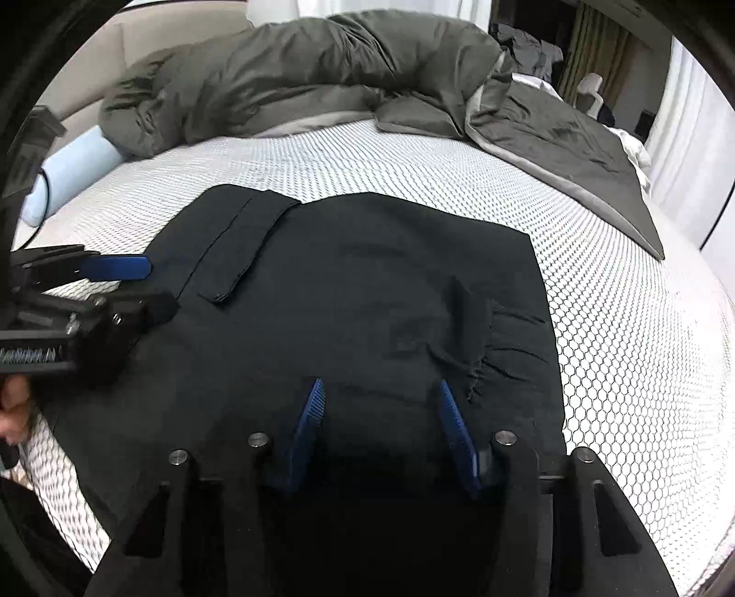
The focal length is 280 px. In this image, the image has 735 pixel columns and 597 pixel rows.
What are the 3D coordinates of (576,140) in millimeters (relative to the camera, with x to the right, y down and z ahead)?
(557, -476, 508)

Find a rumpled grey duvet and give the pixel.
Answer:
(299, 77)

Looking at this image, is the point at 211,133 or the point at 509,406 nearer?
the point at 509,406

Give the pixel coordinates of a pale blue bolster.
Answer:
[74, 160]

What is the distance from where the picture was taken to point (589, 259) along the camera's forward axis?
24.4 cm

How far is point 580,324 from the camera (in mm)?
179

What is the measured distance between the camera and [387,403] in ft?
0.377

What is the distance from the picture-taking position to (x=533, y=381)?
128mm

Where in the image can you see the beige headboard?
(137, 36)

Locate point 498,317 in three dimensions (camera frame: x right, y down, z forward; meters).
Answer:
(0.071, 0.003, 0.152)

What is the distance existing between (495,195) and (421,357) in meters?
0.281

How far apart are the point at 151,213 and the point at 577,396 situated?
1.482ft

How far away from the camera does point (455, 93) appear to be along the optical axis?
0.454 metres

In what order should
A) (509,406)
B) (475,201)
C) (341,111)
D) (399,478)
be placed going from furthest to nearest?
(341,111), (475,201), (509,406), (399,478)

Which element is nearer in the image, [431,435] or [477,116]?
[431,435]

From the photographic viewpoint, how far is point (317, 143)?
402 millimetres

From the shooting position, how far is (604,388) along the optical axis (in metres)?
0.142

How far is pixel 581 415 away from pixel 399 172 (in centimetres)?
33.2

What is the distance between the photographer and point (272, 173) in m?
0.308

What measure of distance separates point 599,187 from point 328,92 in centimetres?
58.5
